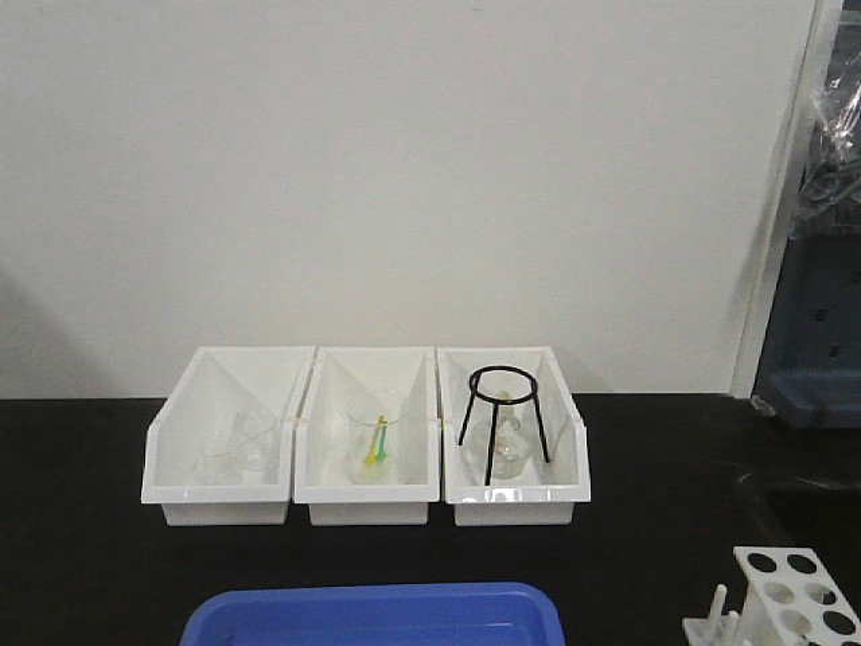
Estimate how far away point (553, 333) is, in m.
0.95
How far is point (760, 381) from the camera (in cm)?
94.3
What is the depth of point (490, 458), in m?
0.82
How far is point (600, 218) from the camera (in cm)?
88.0
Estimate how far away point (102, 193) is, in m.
0.86
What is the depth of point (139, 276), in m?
0.91
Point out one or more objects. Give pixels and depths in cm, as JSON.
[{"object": "glass flask under tripod", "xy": [503, 451], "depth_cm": 82.0}, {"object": "black metal tripod stand", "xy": [475, 378], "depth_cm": 88.8}, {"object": "yellow green plastic spoons", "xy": [378, 452], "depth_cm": 81.8}, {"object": "plastic bag of pegs", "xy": [826, 205], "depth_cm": 78.1}, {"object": "black lab sink", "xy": [750, 493], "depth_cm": 78.5}, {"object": "glass beaker in middle bin", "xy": [376, 446], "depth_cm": 83.3}]
